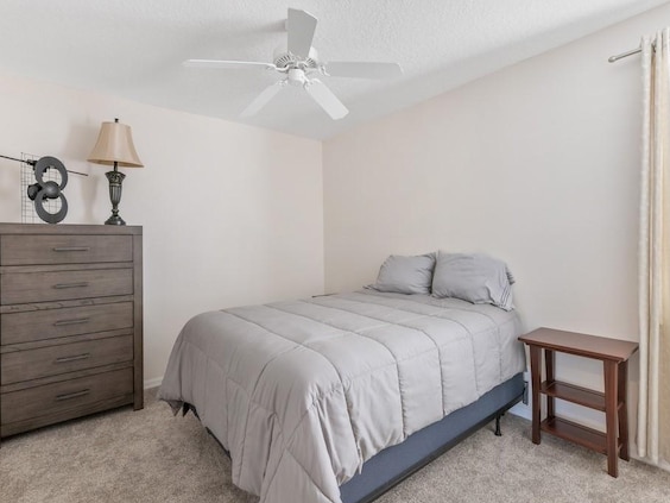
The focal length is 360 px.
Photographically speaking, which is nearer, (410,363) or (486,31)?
(410,363)

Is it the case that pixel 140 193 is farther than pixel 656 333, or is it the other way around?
pixel 140 193

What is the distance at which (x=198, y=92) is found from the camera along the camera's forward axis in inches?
113

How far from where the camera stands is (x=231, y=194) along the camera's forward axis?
363 centimetres

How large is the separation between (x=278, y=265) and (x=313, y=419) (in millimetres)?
2814

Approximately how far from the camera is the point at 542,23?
201cm

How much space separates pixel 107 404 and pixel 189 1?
2.58m

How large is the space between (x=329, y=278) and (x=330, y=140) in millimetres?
1638

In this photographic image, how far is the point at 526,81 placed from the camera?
7.99ft

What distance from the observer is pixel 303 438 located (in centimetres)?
125

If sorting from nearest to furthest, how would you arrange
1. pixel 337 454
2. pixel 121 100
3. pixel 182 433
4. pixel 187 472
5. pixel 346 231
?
pixel 337 454, pixel 187 472, pixel 182 433, pixel 121 100, pixel 346 231

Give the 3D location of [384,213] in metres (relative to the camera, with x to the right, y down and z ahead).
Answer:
(0.49, -0.38, 3.55)

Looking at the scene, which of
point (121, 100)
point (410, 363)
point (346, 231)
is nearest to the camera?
point (410, 363)

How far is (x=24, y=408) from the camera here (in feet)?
7.42

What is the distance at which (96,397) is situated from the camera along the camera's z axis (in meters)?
2.50

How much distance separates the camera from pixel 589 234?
2160 mm

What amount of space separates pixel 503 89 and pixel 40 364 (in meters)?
3.63

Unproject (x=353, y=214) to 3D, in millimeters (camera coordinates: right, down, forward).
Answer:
(206, -408, 3925)

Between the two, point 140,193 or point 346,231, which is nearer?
point 140,193

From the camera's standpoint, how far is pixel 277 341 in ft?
5.50

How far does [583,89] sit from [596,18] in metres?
0.37

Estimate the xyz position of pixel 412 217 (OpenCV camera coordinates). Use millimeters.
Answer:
(717, -319, 3267)

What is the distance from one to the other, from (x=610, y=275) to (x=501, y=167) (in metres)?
1.00
